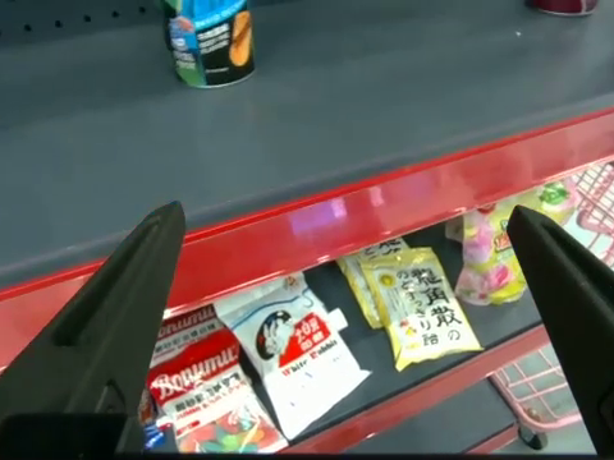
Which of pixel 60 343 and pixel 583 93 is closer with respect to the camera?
pixel 60 343

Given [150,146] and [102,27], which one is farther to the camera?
[102,27]

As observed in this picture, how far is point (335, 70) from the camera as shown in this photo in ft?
1.078

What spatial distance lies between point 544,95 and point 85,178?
0.307m

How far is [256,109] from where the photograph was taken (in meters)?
0.292

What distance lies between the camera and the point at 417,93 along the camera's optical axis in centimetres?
29.8

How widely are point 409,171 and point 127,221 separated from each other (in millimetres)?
158

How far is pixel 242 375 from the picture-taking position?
1.762 ft

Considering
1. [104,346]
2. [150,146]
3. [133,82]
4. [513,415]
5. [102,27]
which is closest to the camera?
[104,346]

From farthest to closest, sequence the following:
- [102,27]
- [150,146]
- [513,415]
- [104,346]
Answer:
[513,415] → [102,27] → [150,146] → [104,346]

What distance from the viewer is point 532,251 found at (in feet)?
0.367

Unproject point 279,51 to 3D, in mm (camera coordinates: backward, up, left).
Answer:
(-361, 153, 23)

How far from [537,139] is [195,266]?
0.228 metres

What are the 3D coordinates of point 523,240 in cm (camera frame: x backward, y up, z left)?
(-11.8, -0.3, -6.2)

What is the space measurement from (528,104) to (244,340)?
44.0 cm

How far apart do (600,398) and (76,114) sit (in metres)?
0.332

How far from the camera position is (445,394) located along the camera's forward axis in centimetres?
60.0

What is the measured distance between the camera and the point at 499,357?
24.55 inches

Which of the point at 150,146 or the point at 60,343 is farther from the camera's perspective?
the point at 150,146

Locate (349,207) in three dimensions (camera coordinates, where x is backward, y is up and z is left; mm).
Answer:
(-236, 12, -24)

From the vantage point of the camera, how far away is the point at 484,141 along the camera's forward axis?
258mm

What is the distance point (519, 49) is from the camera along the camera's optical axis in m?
0.351

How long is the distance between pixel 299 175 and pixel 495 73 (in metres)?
0.192
